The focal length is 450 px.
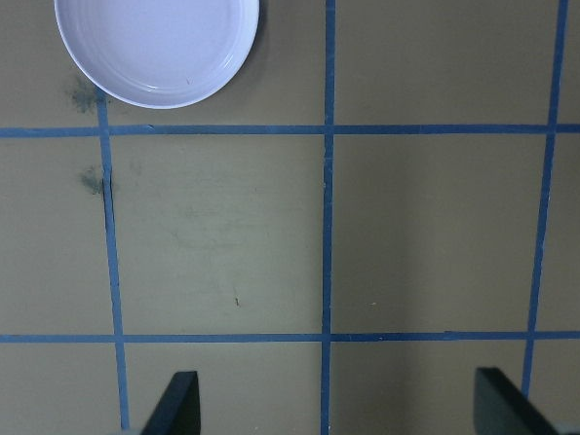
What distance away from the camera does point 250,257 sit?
51.3 cm

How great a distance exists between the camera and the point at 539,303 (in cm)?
51.9

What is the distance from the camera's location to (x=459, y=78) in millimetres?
473

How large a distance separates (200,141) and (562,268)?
43.5 centimetres

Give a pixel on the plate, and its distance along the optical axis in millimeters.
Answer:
(157,37), 466 millimeters

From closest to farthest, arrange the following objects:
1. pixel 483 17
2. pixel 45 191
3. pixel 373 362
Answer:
pixel 483 17 < pixel 45 191 < pixel 373 362

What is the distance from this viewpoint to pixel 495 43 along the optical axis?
465 mm

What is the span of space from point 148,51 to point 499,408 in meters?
0.459

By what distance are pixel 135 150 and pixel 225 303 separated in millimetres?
198

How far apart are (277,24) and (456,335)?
1.323 feet

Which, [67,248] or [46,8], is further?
[67,248]

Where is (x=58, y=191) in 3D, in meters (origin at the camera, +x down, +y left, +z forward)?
(-0.029, 0.254, 0.502)

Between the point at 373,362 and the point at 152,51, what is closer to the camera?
the point at 152,51

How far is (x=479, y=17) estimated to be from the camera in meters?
0.461

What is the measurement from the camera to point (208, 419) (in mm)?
552

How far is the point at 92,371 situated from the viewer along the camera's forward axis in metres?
0.542

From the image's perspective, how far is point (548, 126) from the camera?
481 mm

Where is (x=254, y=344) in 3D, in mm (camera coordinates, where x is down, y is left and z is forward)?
(150, 41, 533)
